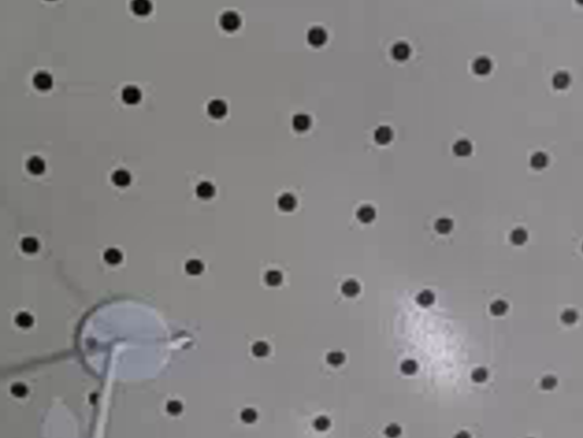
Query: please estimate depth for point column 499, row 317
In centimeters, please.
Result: about 30.7 cm
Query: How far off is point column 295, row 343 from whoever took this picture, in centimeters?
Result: about 30.3 cm
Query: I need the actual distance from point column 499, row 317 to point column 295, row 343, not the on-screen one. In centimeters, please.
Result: about 7.9 cm
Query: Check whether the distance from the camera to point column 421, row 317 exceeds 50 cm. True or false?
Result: false
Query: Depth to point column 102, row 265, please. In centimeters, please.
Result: about 28.7 cm
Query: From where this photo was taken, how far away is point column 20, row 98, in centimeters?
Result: about 26.7 cm
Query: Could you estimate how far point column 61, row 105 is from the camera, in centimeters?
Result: about 26.9 cm
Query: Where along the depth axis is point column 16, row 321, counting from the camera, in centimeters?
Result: about 29.2 cm
